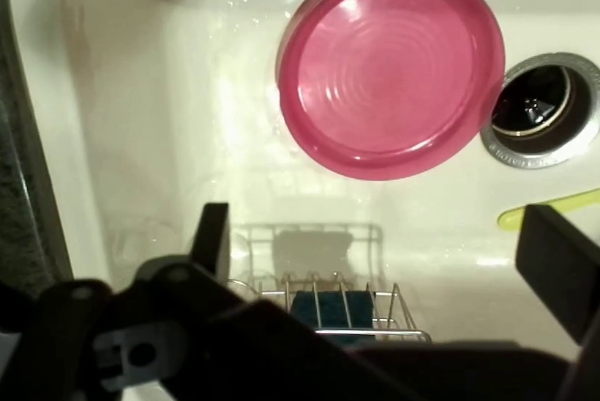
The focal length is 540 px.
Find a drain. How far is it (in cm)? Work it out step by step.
Position in the image: (594, 127)
Edges: (525, 169), (574, 53)
Size in the image = sqrt((574 - 525)^2 + (169 - 53)^2) = 126 px
Real size ≈ 11.2 cm
Distance from the camera = focal length * real size / size in the image = 540 * 11.2 / 126 = 48.0 cm
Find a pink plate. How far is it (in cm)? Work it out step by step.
Position in the image: (391, 70)
Edges: (277, 85), (504, 53)
Size in the image = sqrt((504 - 277)^2 + (85 - 53)^2) = 229 px
Real size ≈ 18.4 cm
Distance from the camera = focal length * real size / size in the image = 540 * 18.4 / 229 = 43.4 cm
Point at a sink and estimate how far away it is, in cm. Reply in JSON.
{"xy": [120, 120], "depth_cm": 34.8}
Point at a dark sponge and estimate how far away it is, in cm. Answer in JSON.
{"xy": [350, 318], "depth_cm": 42.7}
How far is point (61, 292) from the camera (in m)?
0.106
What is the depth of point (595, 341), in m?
0.088
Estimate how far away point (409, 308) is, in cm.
58.8
